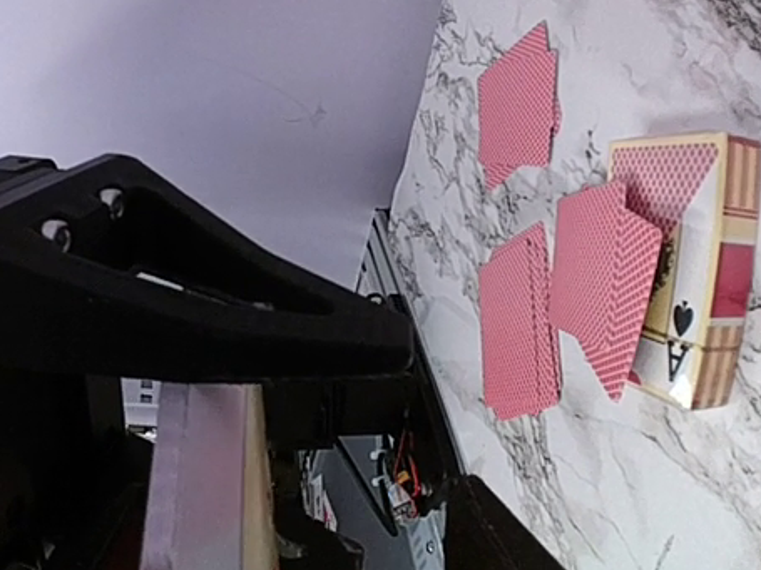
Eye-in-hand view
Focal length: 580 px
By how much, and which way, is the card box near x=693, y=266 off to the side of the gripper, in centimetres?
The left/right gap between the gripper fingers and the card box near x=693, y=266 measures 12.8 cm right.

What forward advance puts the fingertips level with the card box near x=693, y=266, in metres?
Counting only the direction the gripper points, the card box near x=693, y=266 is ahead of the jaw tips by 0.072 m.

